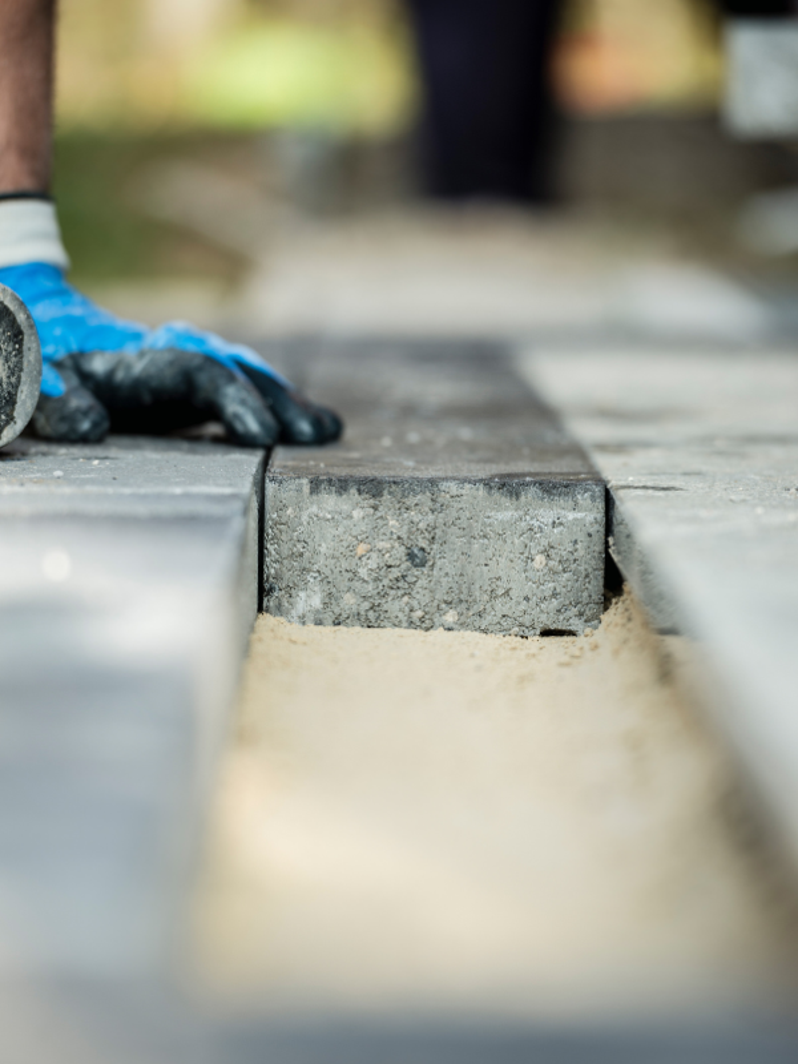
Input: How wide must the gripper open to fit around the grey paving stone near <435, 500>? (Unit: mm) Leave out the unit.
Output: 190
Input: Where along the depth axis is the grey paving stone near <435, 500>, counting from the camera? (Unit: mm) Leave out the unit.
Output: 1019
